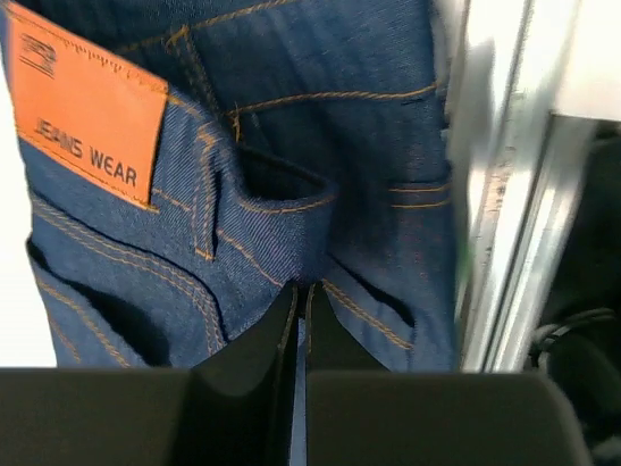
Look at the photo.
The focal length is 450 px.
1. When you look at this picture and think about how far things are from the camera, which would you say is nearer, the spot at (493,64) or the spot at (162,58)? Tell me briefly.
Going with the spot at (493,64).
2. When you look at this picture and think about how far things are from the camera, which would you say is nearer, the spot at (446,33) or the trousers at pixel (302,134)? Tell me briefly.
Going with the spot at (446,33).
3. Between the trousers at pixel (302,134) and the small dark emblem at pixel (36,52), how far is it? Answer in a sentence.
I get 11 cm.
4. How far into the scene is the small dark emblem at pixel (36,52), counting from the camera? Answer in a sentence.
Its depth is about 17 cm.
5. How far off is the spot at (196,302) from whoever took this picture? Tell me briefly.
About 19 cm from the camera.
